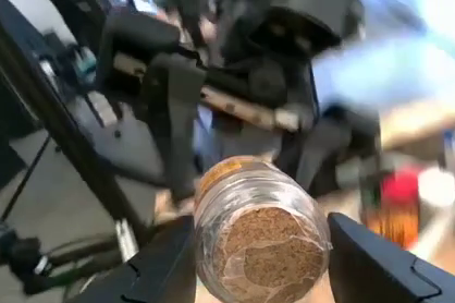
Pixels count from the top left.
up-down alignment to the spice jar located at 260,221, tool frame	up 1.2 centimeters
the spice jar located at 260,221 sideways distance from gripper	left 0.3 centimeters
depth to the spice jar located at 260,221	9.1 centimeters
